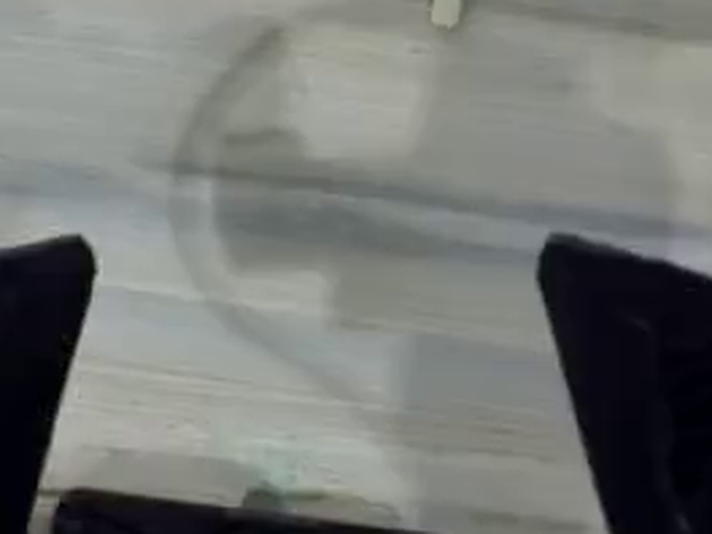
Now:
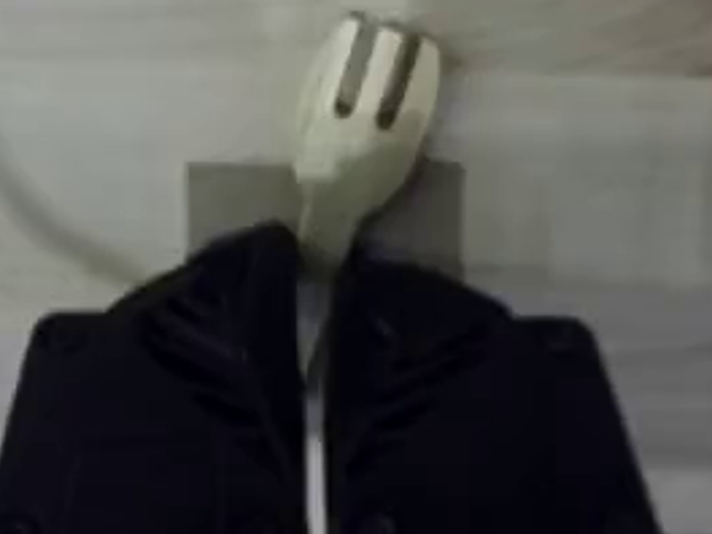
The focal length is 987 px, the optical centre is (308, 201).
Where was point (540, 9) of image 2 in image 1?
out of view
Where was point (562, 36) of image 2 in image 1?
out of view
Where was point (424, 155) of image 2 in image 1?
out of view
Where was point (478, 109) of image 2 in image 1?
out of view
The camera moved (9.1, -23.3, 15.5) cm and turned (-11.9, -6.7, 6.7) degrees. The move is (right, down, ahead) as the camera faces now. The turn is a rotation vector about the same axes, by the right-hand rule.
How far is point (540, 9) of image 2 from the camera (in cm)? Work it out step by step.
Same point in image 1: out of view, so can't triangulate
Depth ≈ 18.7 cm
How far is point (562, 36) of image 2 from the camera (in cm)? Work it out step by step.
Same point in image 1: out of view, so can't triangulate
Depth ≈ 18.8 cm
